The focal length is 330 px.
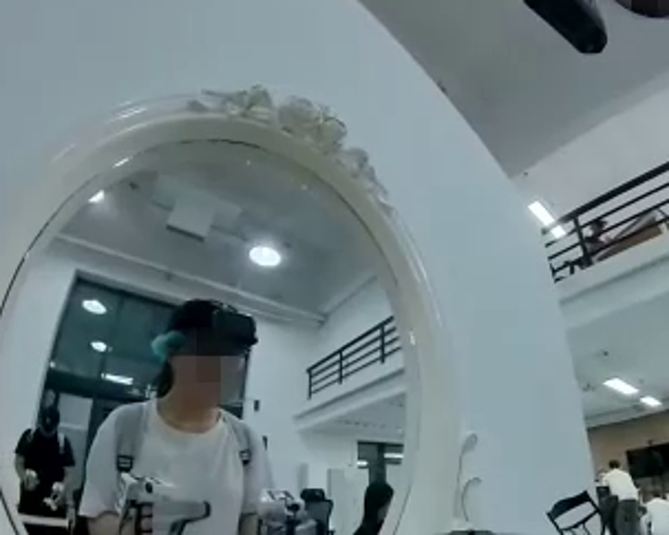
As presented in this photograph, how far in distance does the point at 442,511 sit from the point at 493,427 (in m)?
0.176

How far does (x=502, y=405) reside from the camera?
0.452 metres

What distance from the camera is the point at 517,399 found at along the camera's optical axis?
0.478 metres

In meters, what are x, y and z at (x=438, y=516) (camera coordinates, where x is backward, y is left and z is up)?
(-0.291, -0.098, -0.273)

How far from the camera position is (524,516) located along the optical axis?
14.48 inches

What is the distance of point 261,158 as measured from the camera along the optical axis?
1.569ft

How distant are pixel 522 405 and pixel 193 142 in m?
0.620

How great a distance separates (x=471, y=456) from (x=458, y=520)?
9.1 cm

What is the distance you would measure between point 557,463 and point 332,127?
704 millimetres

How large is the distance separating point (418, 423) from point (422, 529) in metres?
0.137

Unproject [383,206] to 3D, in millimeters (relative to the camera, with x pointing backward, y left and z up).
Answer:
(-517, -69, 92)

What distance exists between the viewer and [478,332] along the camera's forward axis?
1.622 ft

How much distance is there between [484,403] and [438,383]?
0.096 metres

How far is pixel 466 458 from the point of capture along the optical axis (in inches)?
14.15

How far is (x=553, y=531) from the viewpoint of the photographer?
1.227 feet

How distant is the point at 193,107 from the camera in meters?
0.407

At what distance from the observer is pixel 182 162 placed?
420 millimetres

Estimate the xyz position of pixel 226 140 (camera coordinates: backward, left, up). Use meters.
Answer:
(-0.449, 0.138, 0.159)
